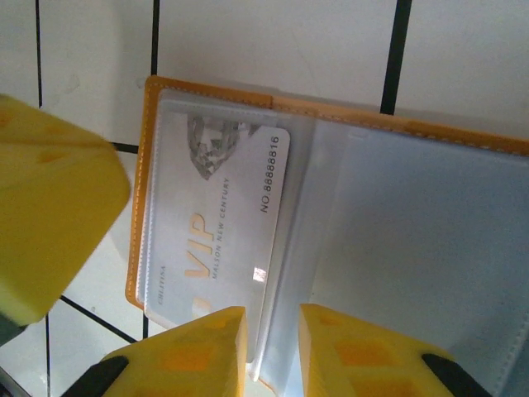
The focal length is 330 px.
### Determine the displacement, expressed in the gripper frame, that brings the fingertips to the silver VIP credit card near (219, 224). Report lengths in cm. Tell me briefly.
Shift 1.9 cm left, 1.1 cm up and 3.6 cm forward.

